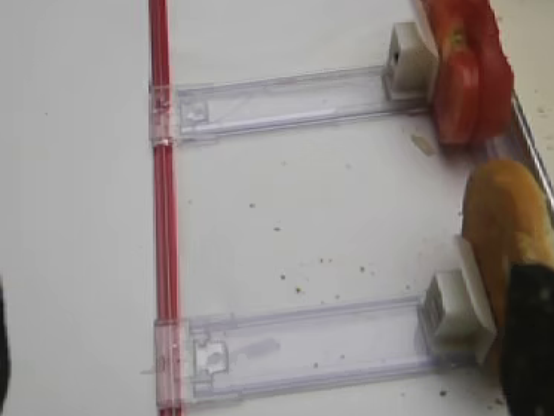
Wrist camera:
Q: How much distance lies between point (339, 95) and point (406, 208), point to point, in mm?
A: 78
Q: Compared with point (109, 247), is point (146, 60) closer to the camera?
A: No
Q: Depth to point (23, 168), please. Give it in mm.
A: 383
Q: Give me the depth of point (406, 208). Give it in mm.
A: 366
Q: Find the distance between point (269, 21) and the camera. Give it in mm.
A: 431
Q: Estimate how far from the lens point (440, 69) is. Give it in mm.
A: 353
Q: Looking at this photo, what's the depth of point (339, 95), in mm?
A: 402
